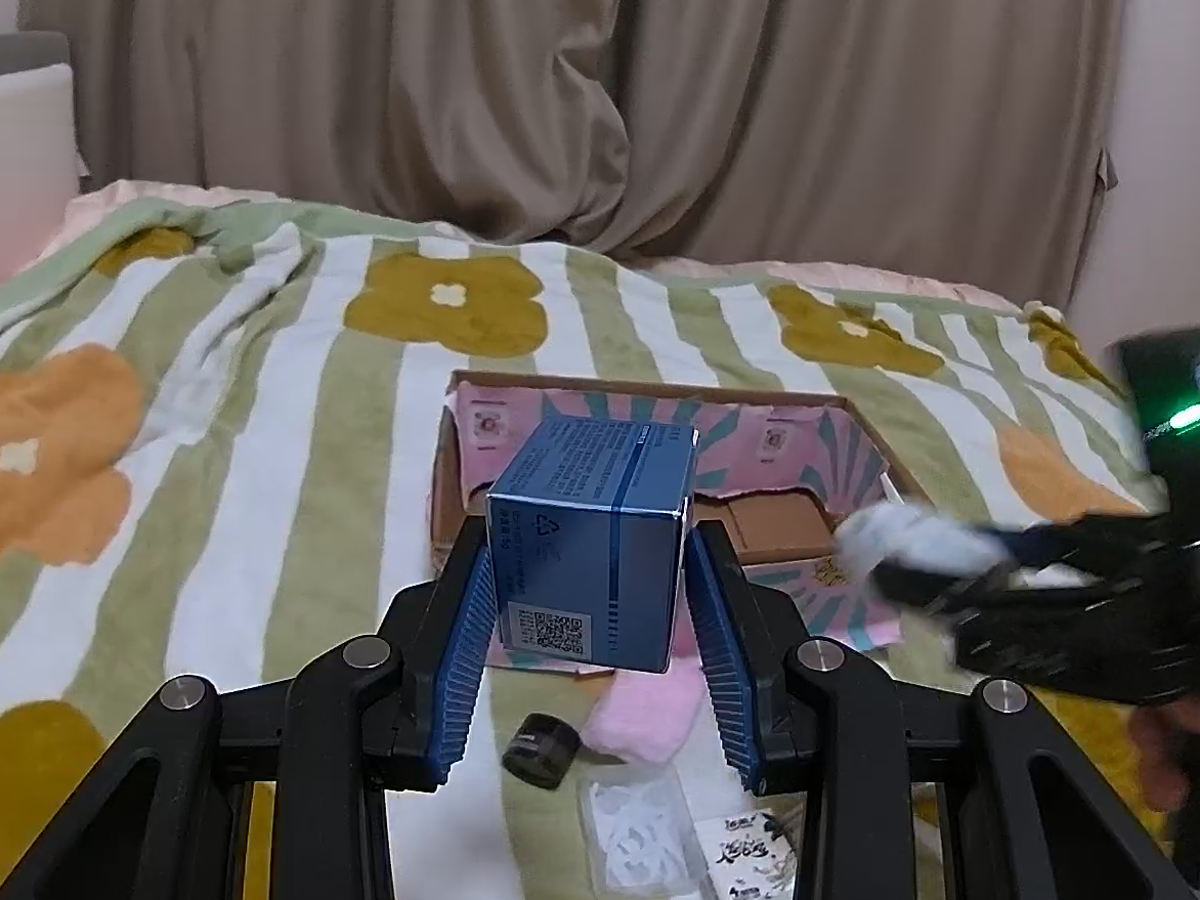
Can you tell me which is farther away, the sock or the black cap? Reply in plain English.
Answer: Looks like the black cap.
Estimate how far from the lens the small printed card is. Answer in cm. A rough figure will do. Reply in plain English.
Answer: It's 24 cm away.
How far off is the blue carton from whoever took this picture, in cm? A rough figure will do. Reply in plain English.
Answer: I'd say 11 cm.
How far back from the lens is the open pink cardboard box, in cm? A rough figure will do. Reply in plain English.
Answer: That's 46 cm.
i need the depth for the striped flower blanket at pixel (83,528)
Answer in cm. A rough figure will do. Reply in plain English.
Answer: 36 cm or so.
